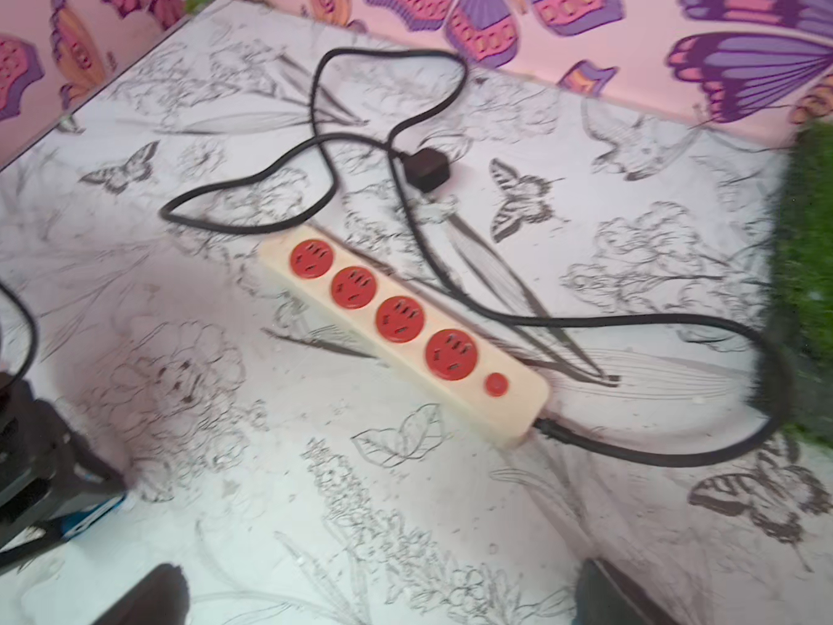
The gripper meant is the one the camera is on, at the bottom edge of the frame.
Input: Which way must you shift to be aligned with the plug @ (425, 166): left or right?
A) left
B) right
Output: B
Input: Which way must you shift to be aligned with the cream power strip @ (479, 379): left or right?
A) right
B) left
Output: A
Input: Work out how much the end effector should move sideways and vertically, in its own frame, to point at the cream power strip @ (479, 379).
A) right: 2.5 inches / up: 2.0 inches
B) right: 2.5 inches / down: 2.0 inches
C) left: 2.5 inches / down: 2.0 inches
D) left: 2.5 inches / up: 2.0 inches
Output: B
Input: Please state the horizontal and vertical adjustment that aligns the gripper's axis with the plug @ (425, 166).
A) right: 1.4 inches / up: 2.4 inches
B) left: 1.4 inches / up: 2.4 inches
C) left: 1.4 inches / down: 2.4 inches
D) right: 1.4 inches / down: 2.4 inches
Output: A
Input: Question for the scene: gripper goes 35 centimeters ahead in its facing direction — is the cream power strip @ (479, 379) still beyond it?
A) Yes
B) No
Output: B
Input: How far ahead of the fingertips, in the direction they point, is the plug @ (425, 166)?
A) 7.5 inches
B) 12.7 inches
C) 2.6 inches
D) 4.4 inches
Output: B
